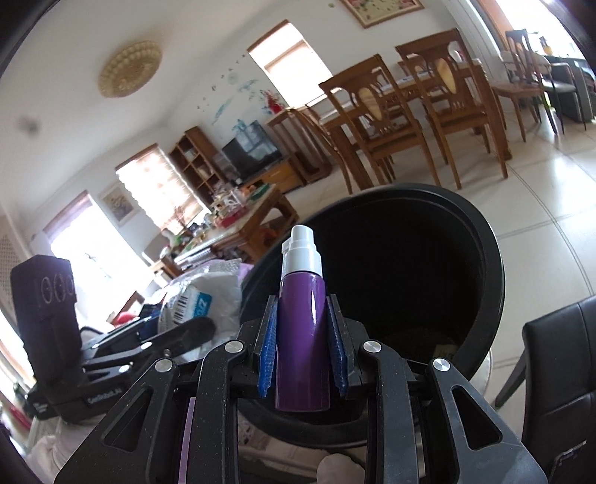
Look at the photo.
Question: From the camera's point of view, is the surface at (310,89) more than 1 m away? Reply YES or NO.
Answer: YES

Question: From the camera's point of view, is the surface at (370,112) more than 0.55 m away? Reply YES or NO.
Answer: YES

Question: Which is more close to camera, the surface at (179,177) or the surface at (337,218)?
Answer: the surface at (337,218)

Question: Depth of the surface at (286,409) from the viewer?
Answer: 0.09 m

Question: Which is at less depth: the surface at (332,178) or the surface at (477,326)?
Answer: the surface at (477,326)

